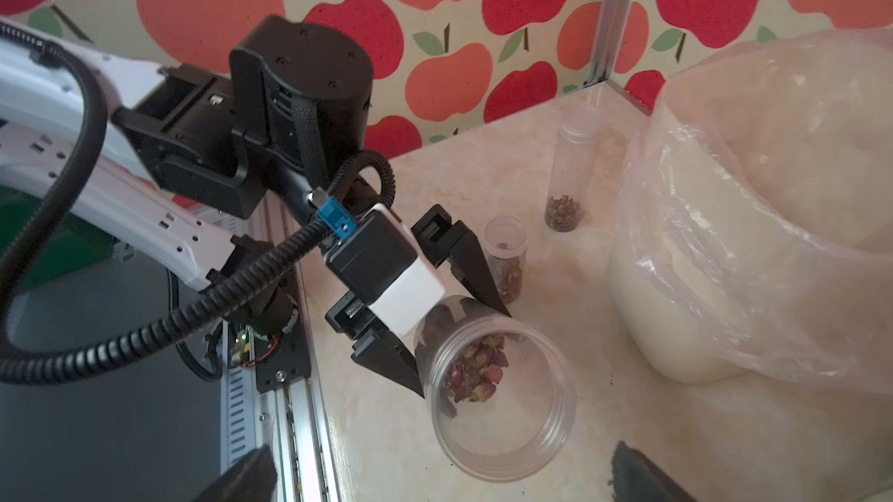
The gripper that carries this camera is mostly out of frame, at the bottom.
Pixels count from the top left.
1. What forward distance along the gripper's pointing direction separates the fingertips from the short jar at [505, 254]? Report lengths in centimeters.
32
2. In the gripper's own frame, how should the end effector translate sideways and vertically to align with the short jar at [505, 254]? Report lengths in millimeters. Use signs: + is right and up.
[+75, -86]
